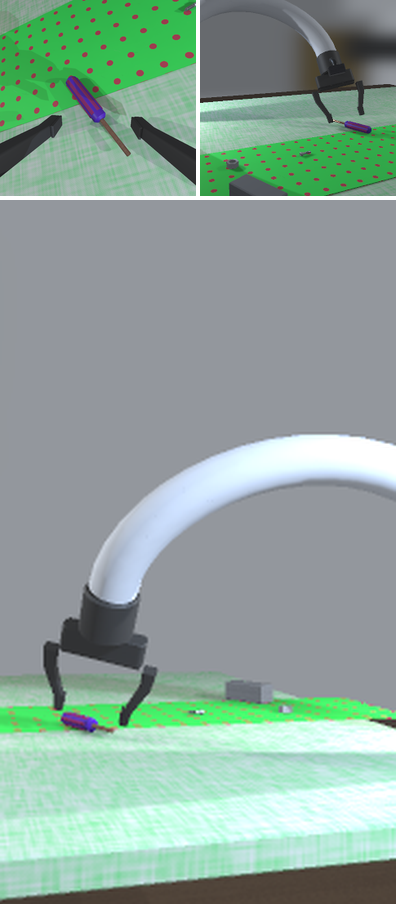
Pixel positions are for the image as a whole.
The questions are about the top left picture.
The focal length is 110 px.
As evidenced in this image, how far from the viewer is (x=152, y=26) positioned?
0.535ft

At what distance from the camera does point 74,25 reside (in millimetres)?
199

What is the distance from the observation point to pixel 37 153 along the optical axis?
0.147 meters

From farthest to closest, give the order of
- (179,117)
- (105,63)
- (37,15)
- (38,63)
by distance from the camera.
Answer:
1. (37,15)
2. (38,63)
3. (105,63)
4. (179,117)

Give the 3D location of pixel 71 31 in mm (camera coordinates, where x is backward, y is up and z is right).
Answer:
(-196, 121, -48)

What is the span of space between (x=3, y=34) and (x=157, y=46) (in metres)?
0.317

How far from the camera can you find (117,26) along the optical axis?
0.177 m

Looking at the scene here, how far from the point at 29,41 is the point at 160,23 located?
0.238m

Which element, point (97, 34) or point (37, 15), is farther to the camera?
point (37, 15)

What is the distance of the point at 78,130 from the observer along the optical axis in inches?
5.66

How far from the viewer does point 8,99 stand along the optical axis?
0.601 feet

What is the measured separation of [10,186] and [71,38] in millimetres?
239

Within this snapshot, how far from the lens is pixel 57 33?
203 millimetres

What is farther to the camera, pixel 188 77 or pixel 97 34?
pixel 97 34

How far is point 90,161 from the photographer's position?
0.426ft

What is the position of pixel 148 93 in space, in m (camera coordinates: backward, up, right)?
(-0.138, 0.006, 0.065)

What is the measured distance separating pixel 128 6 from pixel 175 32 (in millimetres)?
91
